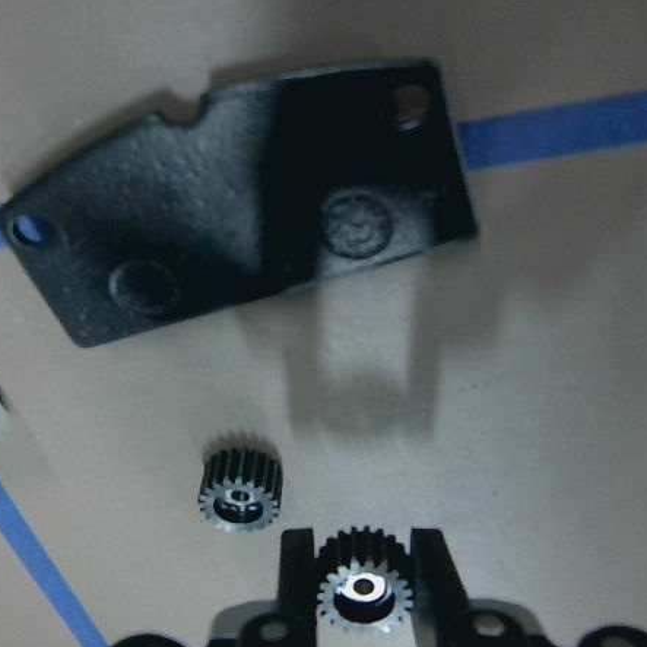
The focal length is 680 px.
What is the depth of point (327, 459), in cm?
17.9
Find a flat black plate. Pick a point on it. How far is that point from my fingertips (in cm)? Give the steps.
Where the fingertips would meet: pixel (361, 569), depth ~ 16.0 cm
Flat black plate: pixel (247, 200), depth ~ 12.6 cm
Forward = object depth - fingertip depth = 12.6 - 16.0 = -3.4 cm
Right of the fingertips ~ -2.4 cm
Down from the fingertips ~ -8.1 cm
Straight-line distance = sqrt(forward**2 + right**2 + down**2) = sqrt((-3.4)**2 + (-2.4)**2 + (-8.1)**2) = 9.1 cm
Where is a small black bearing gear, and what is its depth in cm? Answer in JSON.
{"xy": [360, 587], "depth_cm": 12.9}
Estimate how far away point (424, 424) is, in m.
0.170
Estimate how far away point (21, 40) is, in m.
0.121
